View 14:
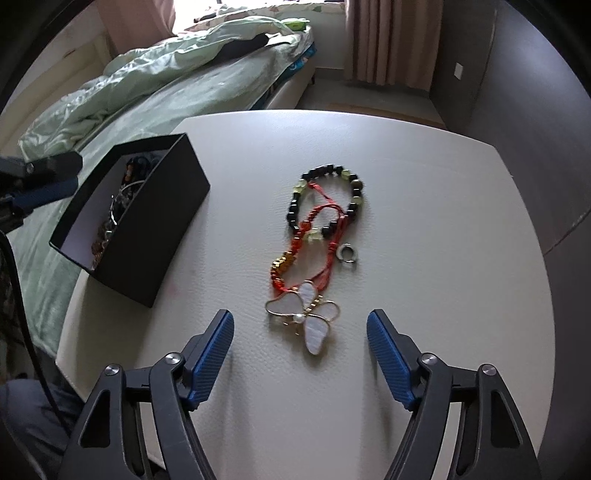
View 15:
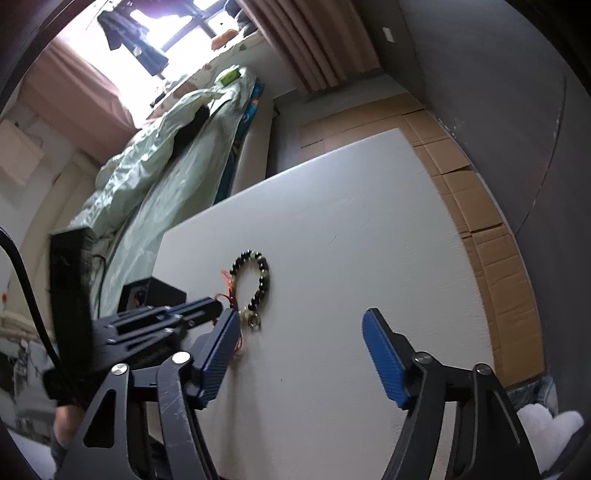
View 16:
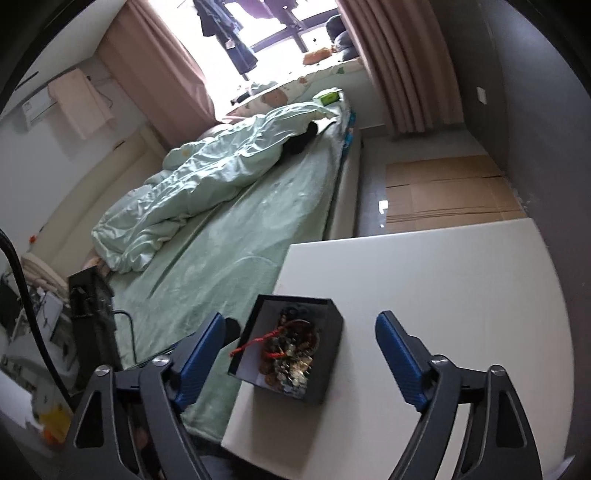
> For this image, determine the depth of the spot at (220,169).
71.1 centimeters
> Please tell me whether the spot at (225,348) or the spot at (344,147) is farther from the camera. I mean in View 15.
the spot at (344,147)
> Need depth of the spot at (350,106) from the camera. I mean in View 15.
107.5 centimeters
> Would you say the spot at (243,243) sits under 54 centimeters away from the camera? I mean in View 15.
yes
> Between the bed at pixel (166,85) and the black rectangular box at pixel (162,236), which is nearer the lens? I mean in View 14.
the black rectangular box
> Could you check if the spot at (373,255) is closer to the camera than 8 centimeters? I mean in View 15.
no
